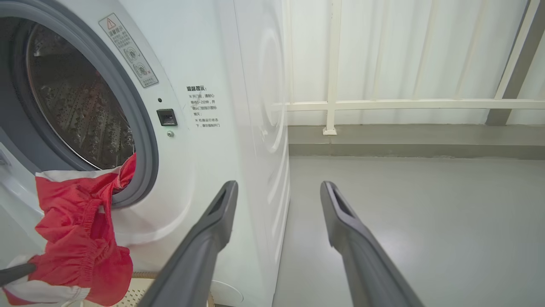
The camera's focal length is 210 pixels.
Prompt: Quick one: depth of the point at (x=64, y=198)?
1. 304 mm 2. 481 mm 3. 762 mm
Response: 1. 304 mm

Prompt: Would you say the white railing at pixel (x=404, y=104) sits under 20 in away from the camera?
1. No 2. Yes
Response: 1. No

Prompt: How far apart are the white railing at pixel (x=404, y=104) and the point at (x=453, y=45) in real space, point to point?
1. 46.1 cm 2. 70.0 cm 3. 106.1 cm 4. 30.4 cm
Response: 4. 30.4 cm

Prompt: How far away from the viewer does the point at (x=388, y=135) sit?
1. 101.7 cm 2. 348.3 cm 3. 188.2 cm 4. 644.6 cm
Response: 1. 101.7 cm

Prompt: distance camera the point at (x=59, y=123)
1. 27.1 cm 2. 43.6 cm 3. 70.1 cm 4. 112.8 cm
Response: 2. 43.6 cm

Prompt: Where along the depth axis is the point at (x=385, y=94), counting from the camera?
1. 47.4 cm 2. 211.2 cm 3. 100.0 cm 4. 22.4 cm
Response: 3. 100.0 cm

